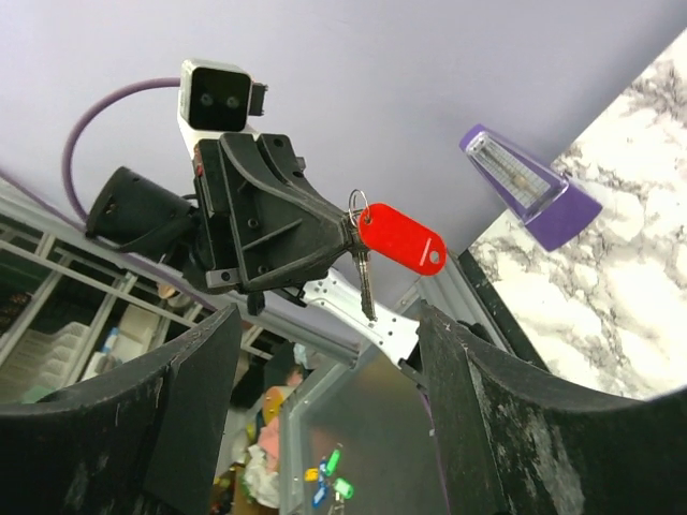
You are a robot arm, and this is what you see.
Q1. At a 0.032 m opening, is the red tag narrow enough for the gripper fingers? (Y/N)
A1. Y

Q2. Which side is the purple metronome on compared to the red tag in the image, right or left?
A2. right

Q3. Against the red tag, is the purple metronome farther from or nearer to the camera? Reply farther or closer.
A3. farther

